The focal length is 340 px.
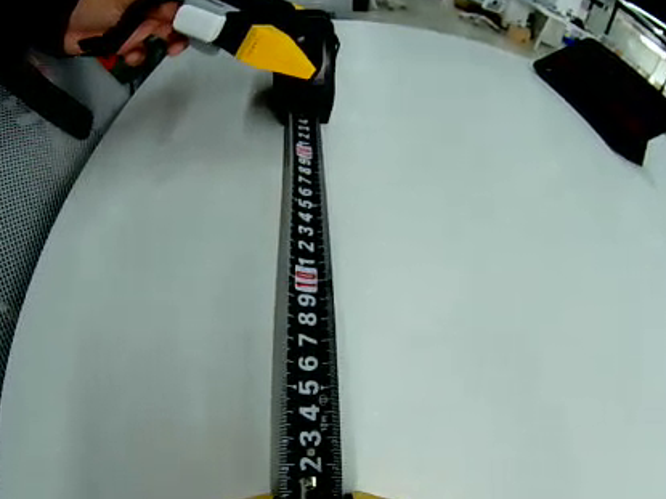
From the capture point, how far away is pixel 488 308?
16.1 cm

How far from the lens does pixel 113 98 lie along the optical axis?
0.302 meters

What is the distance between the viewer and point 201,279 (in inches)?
6.30

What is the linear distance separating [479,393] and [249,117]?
0.240 meters

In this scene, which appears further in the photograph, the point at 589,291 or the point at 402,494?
the point at 589,291

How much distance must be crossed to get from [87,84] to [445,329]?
0.400 m

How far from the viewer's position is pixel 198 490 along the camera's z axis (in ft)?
0.336

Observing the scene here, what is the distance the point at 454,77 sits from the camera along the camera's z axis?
32.2 centimetres

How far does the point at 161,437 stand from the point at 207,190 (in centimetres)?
14.3

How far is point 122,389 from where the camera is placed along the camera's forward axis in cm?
12.4

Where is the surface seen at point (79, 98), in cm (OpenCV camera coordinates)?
(-24.8, -17.4, 25.3)

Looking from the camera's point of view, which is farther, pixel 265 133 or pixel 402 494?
pixel 265 133

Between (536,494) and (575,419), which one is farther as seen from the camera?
(575,419)

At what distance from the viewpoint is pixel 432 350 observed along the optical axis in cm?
14.6

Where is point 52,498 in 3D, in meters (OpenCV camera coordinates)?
(-0.135, 0.108, 0.085)

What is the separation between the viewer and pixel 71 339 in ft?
0.445

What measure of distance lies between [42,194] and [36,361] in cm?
16.2
